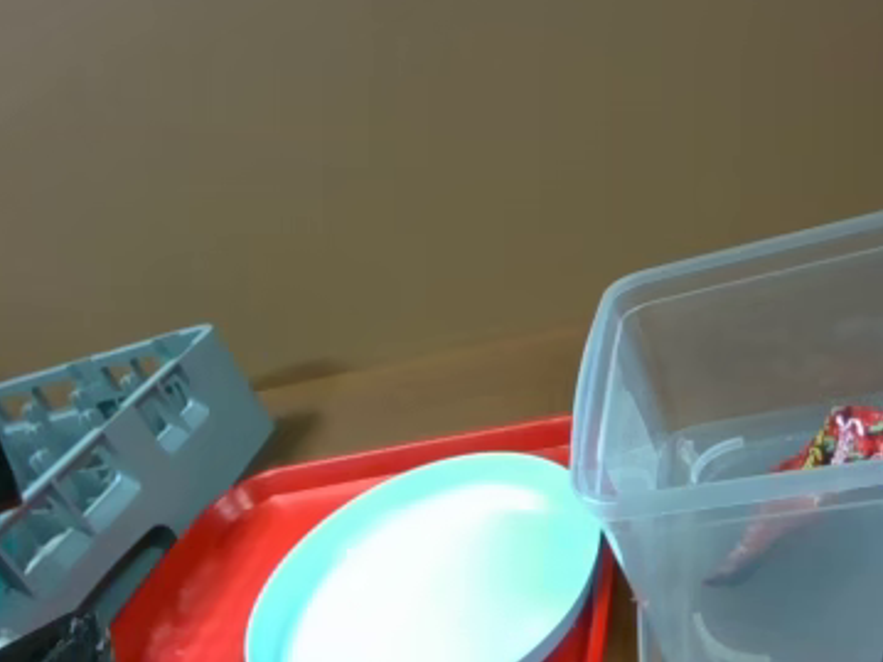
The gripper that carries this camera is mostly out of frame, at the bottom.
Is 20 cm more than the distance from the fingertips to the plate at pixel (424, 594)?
no
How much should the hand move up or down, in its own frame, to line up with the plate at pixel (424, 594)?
20.2 cm down
